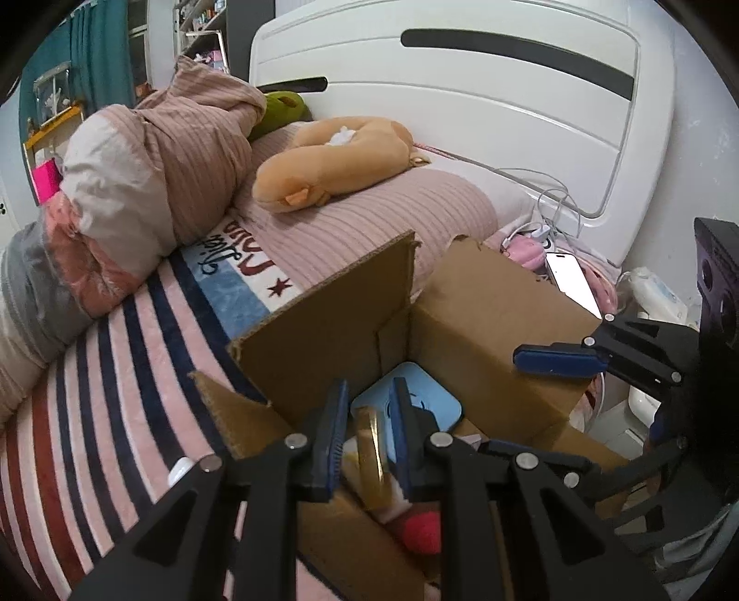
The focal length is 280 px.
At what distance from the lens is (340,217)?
375 millimetres

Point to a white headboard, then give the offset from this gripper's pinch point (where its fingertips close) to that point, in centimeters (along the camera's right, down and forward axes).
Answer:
(462, 107), offset (20.1, -47.5, 33.5)

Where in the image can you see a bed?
[116,370]

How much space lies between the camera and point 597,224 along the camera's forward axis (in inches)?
15.33

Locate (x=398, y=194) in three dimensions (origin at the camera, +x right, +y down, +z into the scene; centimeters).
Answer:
(4.3, -16.9, 38.2)

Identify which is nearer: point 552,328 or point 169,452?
point 552,328

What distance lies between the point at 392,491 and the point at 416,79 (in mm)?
760

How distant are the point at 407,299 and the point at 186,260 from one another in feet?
1.58

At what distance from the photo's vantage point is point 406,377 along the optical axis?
10.47 inches

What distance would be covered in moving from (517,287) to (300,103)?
83.2cm

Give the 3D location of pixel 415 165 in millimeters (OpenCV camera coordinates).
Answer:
(88, -275, 474)

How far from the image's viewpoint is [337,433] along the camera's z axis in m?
0.09

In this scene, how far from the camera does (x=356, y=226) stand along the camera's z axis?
13.84 inches

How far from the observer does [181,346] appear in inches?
13.21

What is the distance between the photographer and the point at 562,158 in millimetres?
381

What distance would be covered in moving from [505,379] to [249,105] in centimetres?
66.3

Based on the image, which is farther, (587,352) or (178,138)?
(178,138)

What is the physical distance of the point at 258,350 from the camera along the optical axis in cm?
13.7

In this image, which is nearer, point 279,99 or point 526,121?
point 526,121
